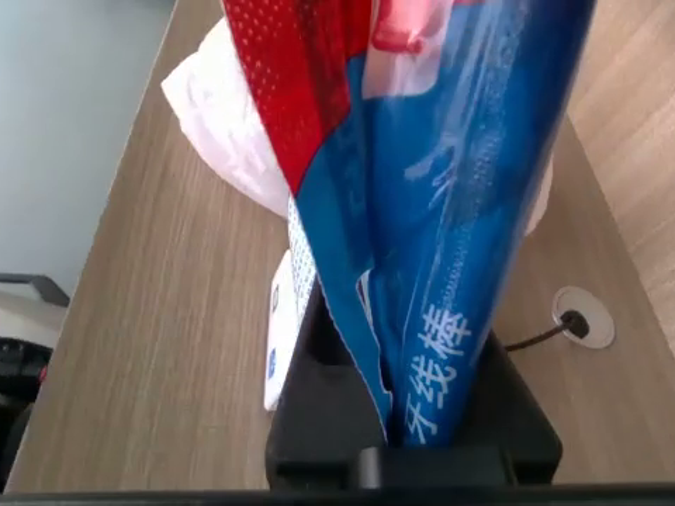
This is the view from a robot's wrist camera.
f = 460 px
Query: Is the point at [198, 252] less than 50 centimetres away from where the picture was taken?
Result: yes
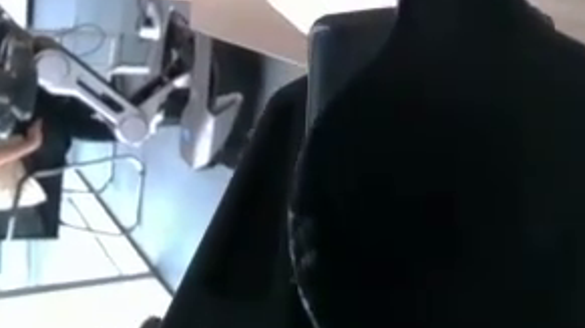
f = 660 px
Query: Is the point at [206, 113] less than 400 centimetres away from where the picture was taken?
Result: yes
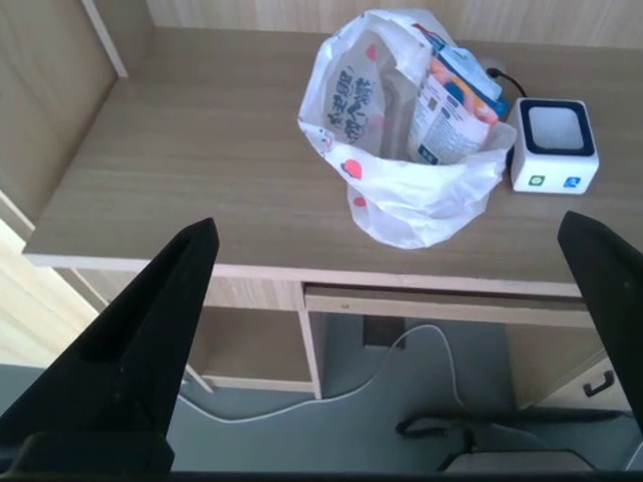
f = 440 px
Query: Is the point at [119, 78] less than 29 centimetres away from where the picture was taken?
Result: no
